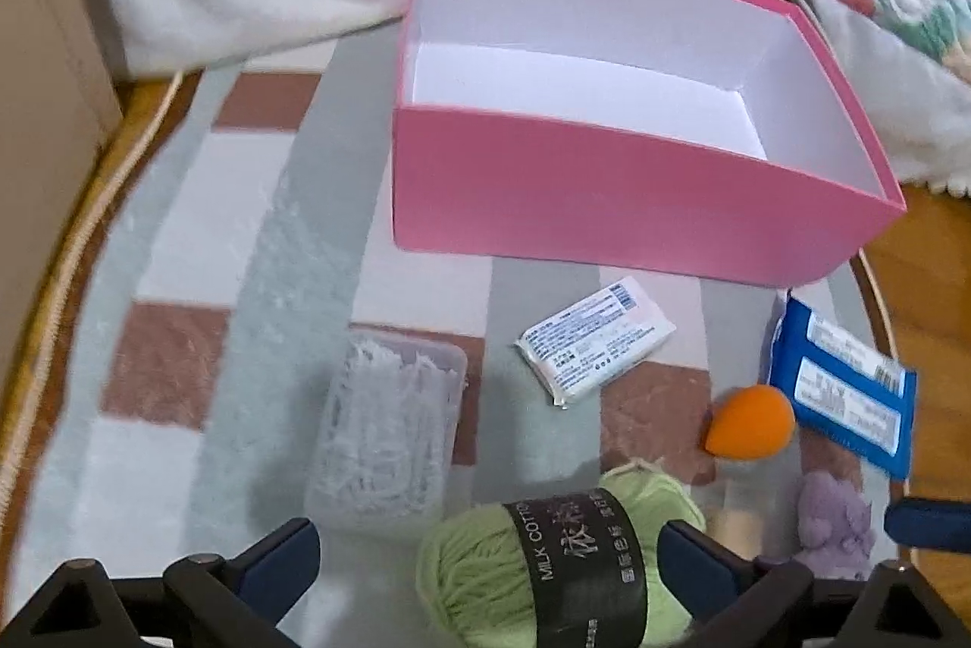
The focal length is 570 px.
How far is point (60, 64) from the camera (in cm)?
21.9
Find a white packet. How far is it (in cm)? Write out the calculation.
Location: (596, 343)
Endpoints: (575, 303), (619, 375)
Size in the image = √((619 − 575)² + (375 − 303)²) = 84 px
Real size ≈ 4.2 cm
Distance = focal length × real size / size in the image = 570 × 4.2 / 84 = 28.5 cm
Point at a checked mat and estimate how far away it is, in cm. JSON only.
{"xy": [212, 290], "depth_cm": 27.4}
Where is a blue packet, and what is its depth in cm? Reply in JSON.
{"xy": [842, 390], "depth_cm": 29.5}
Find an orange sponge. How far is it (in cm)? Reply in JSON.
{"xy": [750, 419], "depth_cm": 26.1}
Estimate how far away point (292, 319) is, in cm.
27.5
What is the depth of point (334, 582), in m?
0.23
